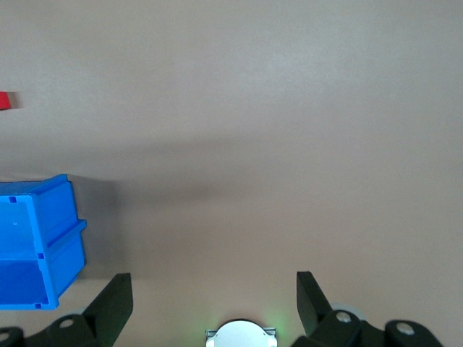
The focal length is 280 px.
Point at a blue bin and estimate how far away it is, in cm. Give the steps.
Position in the image: (42, 258)
Edge pixels: (43, 181), (43, 309)
Apparent size = 309 - 181 = 128 px
True size ≈ 26.0 cm
Distance = focal length * true size / apparent size = 280 * 26.0 / 128 = 56.9 cm
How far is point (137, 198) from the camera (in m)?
0.66
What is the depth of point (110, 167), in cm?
63.8
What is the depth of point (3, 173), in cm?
65.2
